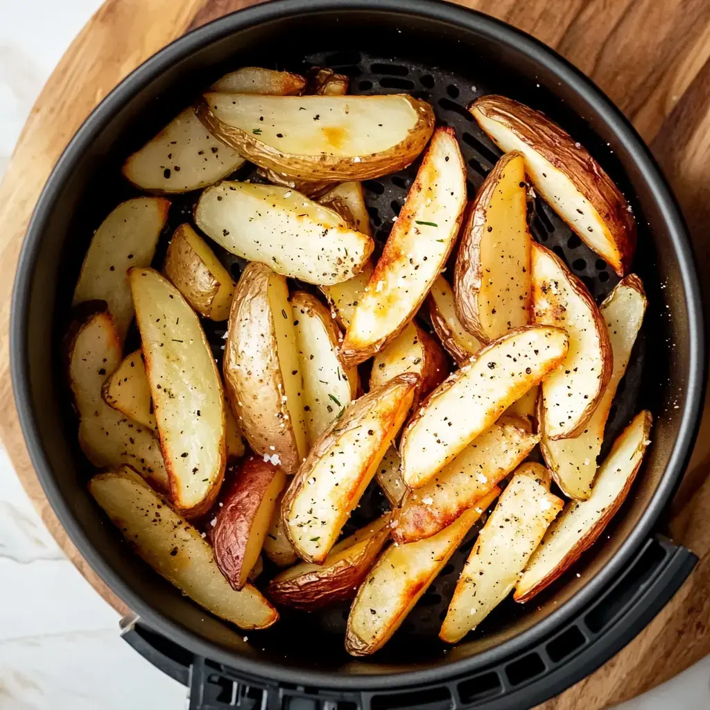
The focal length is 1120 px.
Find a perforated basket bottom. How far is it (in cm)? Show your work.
Location: (382, 218)
Endpoints: (416, 656), (433, 68)
Apparent size = √((433 − 416)² + (656 − 68)²) = 588 px
Actual size ≈ 20.3 cm
Distance from the camera = focal length × actual size ÷ apparent size = 1120 × 20.3 ÷ 588 = 38.7 cm
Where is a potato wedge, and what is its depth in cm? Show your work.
Location: (182, 390)
Endpoints: (154, 270), (205, 511)
Apparent size = √((205 − 154)² + (511 − 270)²) = 246 px
Actual size ≈ 7.9 cm
Distance from the camera = focal length × actual size ÷ apparent size = 1120 × 7.9 ÷ 246 = 36.0 cm
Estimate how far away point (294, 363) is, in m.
0.366
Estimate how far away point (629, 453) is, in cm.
36.2
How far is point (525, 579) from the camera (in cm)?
36.2
